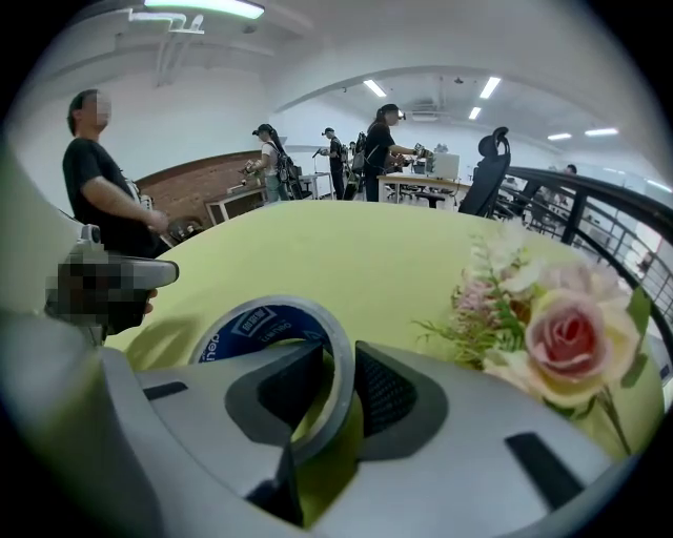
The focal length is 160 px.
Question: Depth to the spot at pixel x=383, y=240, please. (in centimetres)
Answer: 25

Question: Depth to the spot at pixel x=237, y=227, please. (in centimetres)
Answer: 41

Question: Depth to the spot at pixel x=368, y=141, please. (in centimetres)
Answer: 143

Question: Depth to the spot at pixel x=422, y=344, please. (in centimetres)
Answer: 11

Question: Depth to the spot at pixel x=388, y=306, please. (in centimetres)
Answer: 14

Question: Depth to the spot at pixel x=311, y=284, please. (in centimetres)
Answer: 18

